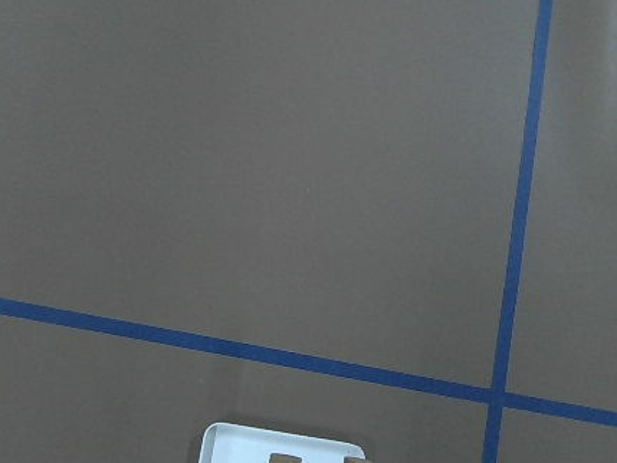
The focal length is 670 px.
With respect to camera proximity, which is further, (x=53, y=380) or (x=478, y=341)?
(x=478, y=341)

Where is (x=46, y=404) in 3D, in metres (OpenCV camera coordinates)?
(-0.165, 0.109, 0.413)

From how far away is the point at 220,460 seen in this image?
421mm

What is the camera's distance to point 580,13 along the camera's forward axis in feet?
1.721

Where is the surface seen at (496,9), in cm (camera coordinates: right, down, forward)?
(14.1, -16.6, 51.4)

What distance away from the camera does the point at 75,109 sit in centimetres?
45.1

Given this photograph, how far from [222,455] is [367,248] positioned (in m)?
0.169

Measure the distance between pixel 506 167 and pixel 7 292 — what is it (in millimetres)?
354

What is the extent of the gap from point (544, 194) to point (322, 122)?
0.554 ft

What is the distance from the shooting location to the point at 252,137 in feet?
1.531

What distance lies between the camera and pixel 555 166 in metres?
0.498

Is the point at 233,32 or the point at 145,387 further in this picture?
the point at 233,32

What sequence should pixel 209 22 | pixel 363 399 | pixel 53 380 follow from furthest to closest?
pixel 209 22 > pixel 363 399 > pixel 53 380

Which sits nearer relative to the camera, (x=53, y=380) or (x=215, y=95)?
(x=53, y=380)

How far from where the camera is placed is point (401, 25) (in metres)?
0.500

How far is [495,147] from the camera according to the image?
49.3 centimetres

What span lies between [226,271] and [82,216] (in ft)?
0.333

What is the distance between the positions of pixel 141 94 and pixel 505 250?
0.908 feet

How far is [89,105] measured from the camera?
1.486 feet

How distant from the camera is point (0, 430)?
40.6cm

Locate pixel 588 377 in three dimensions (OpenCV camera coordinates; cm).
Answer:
(19.6, 10.3, 47.1)

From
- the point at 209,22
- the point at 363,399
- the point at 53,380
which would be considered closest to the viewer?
the point at 53,380

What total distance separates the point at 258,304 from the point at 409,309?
104 mm
